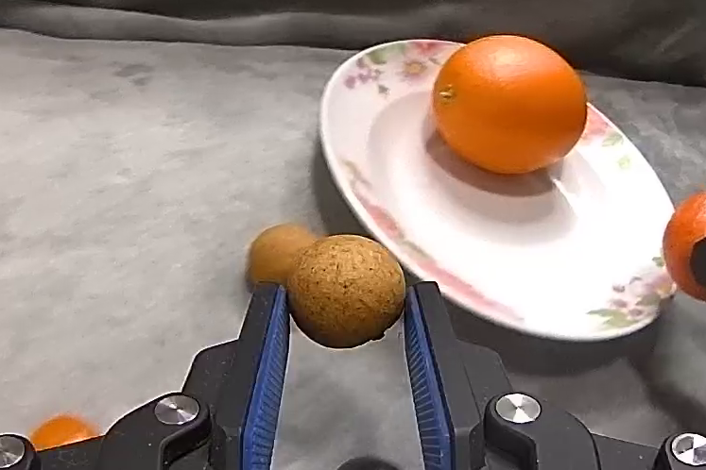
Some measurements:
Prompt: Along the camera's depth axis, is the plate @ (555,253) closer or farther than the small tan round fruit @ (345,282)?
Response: Farther

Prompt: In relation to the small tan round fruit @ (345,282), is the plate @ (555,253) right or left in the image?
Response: Right

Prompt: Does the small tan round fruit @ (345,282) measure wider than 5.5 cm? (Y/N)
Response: N

